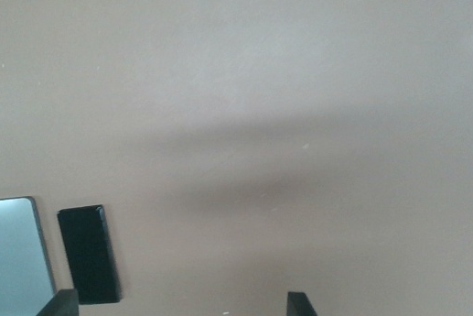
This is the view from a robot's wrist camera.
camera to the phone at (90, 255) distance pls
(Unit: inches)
About 21.4 in.

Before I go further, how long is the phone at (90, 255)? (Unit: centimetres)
About 15.9 cm.

